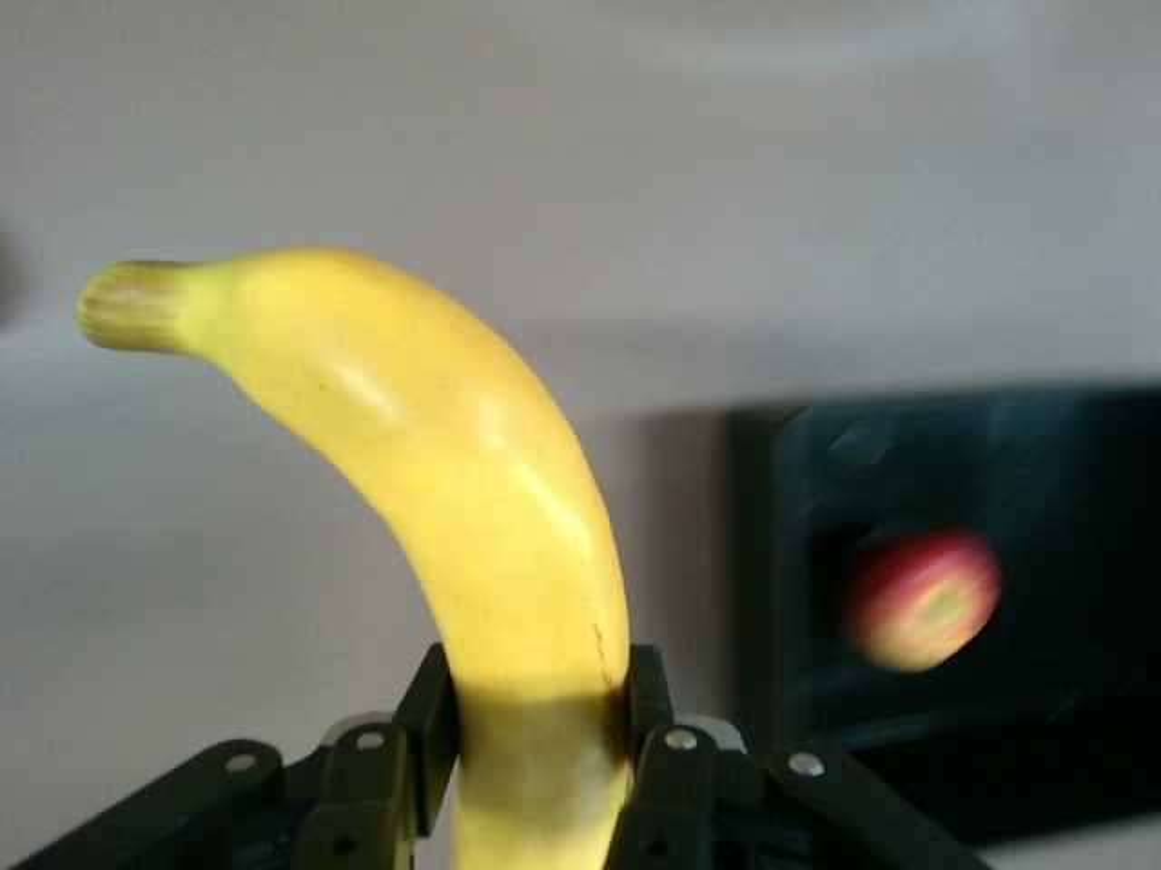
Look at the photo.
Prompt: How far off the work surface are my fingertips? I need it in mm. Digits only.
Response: 228

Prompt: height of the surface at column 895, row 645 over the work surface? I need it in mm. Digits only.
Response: 57

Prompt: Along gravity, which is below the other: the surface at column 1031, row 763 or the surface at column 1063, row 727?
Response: surface at column 1063, row 727

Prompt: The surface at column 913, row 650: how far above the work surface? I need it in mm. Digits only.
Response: 60

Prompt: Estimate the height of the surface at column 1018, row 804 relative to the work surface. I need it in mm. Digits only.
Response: 69

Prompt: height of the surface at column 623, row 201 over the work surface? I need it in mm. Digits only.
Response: 0

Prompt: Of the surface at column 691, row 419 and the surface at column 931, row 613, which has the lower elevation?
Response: surface at column 691, row 419

